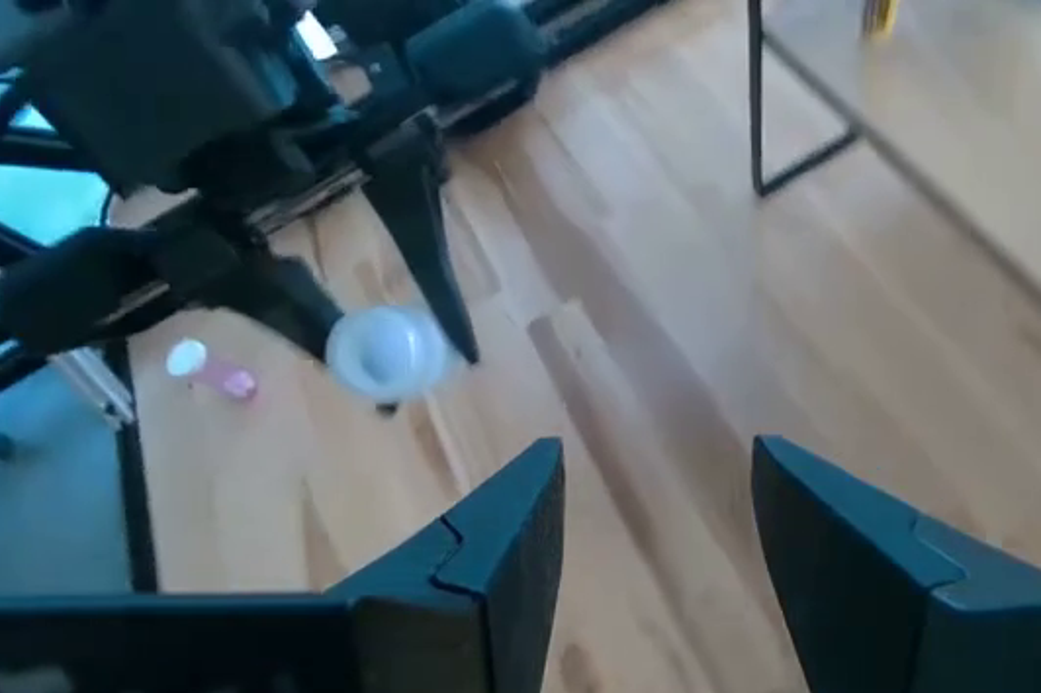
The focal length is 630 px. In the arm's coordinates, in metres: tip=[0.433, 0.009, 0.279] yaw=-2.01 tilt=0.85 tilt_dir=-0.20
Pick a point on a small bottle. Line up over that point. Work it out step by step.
Small bottle: pixel (192, 365)
Going straight down, the gripper lands at: (758, 602)
Offset right in the image ≈ -0.368 m
Offset up in the image ≈ 0.155 m
Image right, in the arm's axes = (cos(yaw), sin(yaw)) = (cos(-2.01), sin(-2.01)) = (-0.425, -0.905)
Image up, in the arm's axes = (-sin(yaw), cos(yaw)) = (0.905, -0.425)
Move = offset right × image right + offset up × image up = -0.368 × (-0.425, -0.905) + 0.155 × (0.905, -0.425) = (0.297, 0.267) m
Target = tip + move = (0.433, 0.009) + (0.297, 0.267) = (0.730, 0.276) m
Length of the move = √(0.297² + 0.267²) = 0.399 m
Lined up already (within 0.02 m)? 0.399 ≥ 0.02, so no
